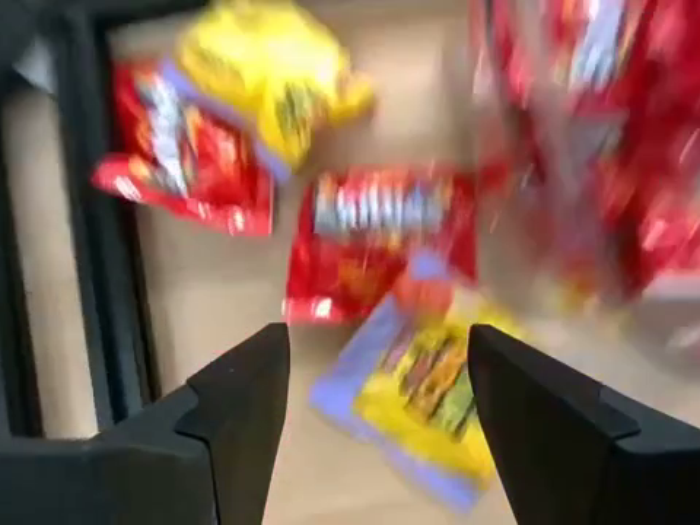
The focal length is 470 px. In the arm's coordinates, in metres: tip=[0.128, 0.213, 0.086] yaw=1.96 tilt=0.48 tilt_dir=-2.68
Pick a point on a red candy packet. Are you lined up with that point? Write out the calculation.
Red candy packet: pixel (187, 169)
Where the gripper would land: (374, 340)
Offset right in the image ≈ -0.077 m
Offset up in the image ≈ 0.070 m
Image right, in the arm's axes = (cos(yaw), sin(yaw)) = (cos(1.96), sin(1.96)) = (-0.379, 0.925)
Image up, in the arm's axes = (-sin(yaw), cos(yaw)) = (-0.925, -0.379)
Move = offset right × image right + offset up × image up = -0.077 × (-0.379, 0.925) + 0.070 × (-0.925, -0.379) = (-0.036, -0.098) m
New position = tip + move = (0.128, 0.213) + (-0.036, -0.098) = (0.092, 0.115) m
Length of the move = √((-0.036)² + (-0.098)²) = 0.104 m
Lined up (within 0.02 m)? 0.104 ≥ 0.02, so no
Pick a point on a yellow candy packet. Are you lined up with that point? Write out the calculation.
Yellow candy packet: pixel (258, 66)
Where the gripper would land: (374, 340)
Offset right in the image ≈ -0.045 m
Offset up in the image ≈ 0.107 m
Image right, in the arm's axes = (cos(yaw), sin(yaw)) = (cos(1.96), sin(1.96)) = (-0.379, 0.925)
Image up, in the arm's axes = (-sin(yaw), cos(yaw)) = (-0.925, -0.379)
Move = offset right × image right + offset up × image up = -0.045 × (-0.379, 0.925) + 0.107 × (-0.925, -0.379) = (-0.082, -0.082) m
New position = tip + move = (0.128, 0.213) + (-0.082, -0.082) = (0.046, 0.131) m
Length of the move = √((-0.082)² + (-0.082)²) = 0.116 m
Lined up (within 0.02 m)? 0.116 ≥ 0.02, so no
